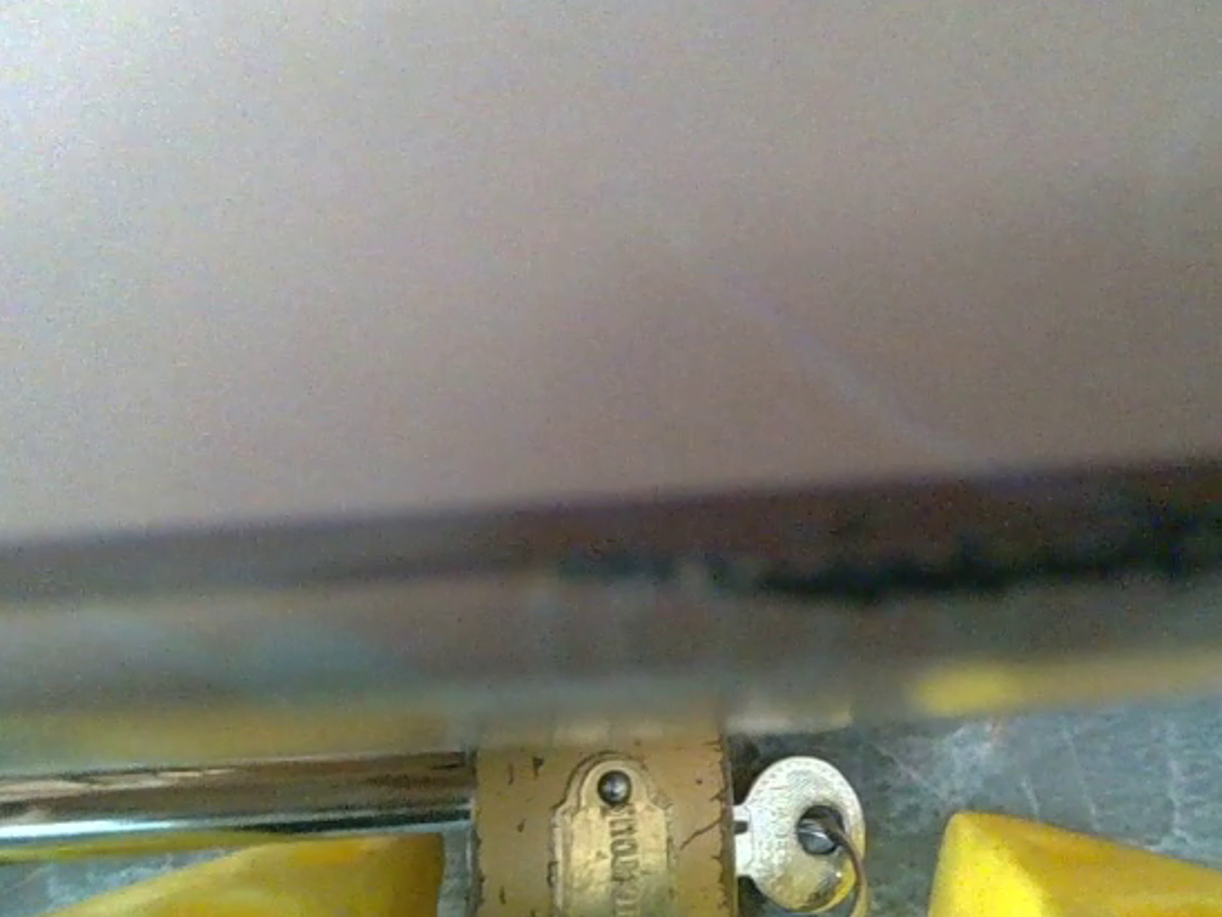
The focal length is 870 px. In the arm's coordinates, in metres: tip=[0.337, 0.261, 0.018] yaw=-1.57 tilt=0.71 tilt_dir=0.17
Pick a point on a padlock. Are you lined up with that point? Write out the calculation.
Padlock: pixel (609, 889)
Spot straight below the gripper: (699, 849)
Gap right in the picture ≈ -0.006 m
Gap up in the picture ≈ -0.002 m
Picture right, in the arm's axes = (cos(yaw), sin(yaw)) = (cos(-1.57), sin(-1.57)) = (0.001, -1.000)
Picture up, in the arm's axes = (-sin(yaw), cos(yaw)) = (1.000, 0.001)
Move = gap right × picture right + gap up × picture up = -0.006 × (0.001, -1.000) + (-0.002) × (1.000, 0.001) = (-0.002, 0.006) m
New position = tip + move = (0.337, 0.261) + (-0.002, 0.006) = (0.335, 0.267) m
Length of the move = √((-0.002)² + 0.006²) = 0.006 m
Lined up (within 0.02 m)? 0.006 < 0.02, so yes
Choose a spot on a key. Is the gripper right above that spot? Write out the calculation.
Key: pixel (797, 837)
Spot straight below the gripper: (699, 849)
Gap right in the picture ≈ 0.011 m
Gap up in the picture ≈ 0.001 m
Picture right, in the arm's axes = (cos(yaw), sin(yaw)) = (cos(-1.57), sin(-1.57)) = (0.001, -1.000)
Picture up, in the arm's axes = (-sin(yaw), cos(yaw)) = (1.000, 0.001)
Move = gap right × picture right + gap up × picture up = 0.011 × (0.001, -1.000) + 0.001 × (1.000, 0.001) = (0.001, -0.011) m
New position = tip + move = (0.337, 0.261) + (0.001, -0.011) = (0.338, 0.250) m
Length of the move = √(0.001² + (-0.011)²) = 0.011 m
Lined up (within 0.02 m)? 0.011 < 0.02, so yes
